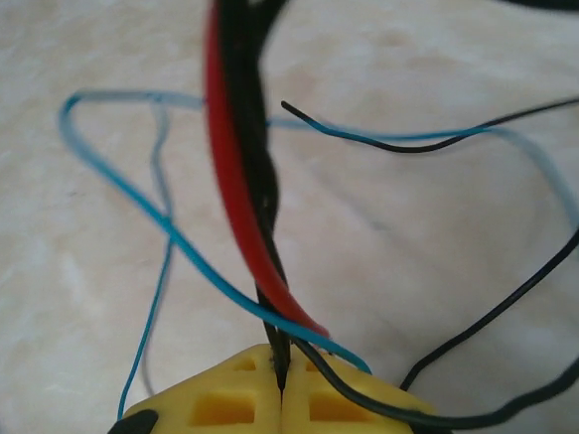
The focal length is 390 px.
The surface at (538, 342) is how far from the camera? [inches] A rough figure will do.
5
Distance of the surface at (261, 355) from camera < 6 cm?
No.
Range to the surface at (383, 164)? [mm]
180
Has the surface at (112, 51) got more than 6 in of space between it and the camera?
Yes.
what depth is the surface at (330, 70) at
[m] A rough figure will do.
0.21
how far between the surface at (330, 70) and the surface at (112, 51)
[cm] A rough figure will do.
15
